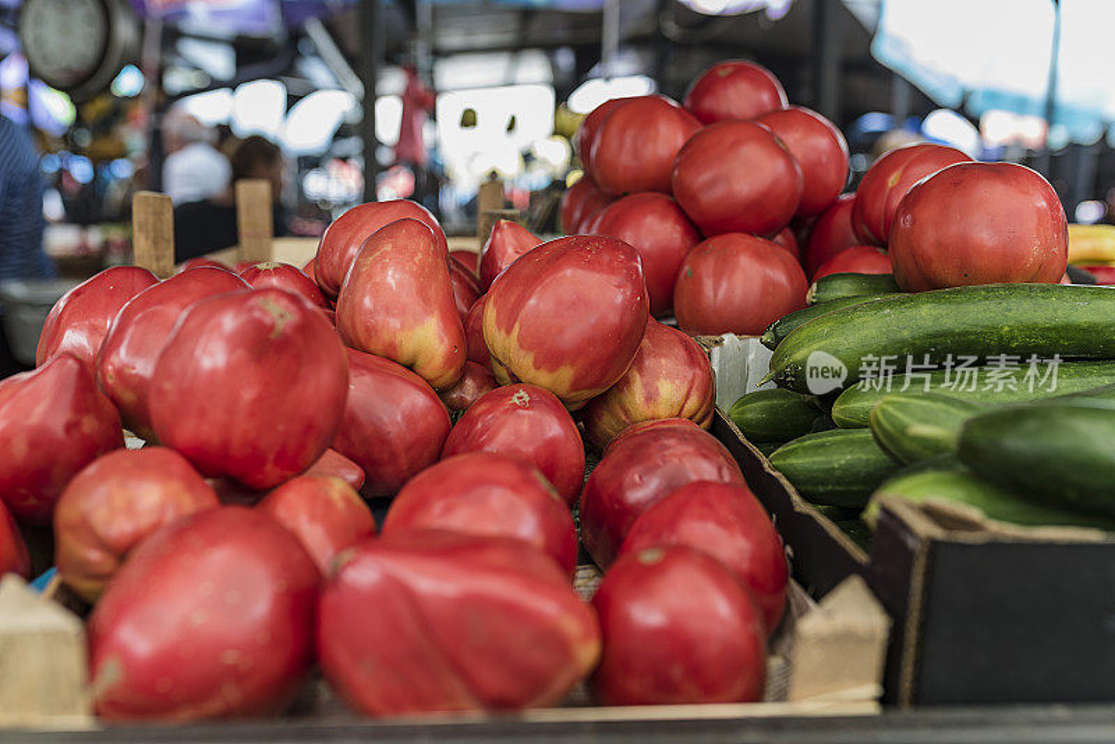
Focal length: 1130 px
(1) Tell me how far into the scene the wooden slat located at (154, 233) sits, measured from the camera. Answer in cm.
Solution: roughly 85.7 cm
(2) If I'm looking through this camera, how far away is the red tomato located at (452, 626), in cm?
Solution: roughly 41.5 cm
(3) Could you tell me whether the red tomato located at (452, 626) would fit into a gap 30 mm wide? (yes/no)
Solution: no
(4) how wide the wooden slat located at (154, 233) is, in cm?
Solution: roughly 3.2 cm
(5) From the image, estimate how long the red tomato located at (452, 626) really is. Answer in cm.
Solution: roughly 10.4 cm
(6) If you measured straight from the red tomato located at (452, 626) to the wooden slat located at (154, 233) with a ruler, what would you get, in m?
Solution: roughly 0.555 m
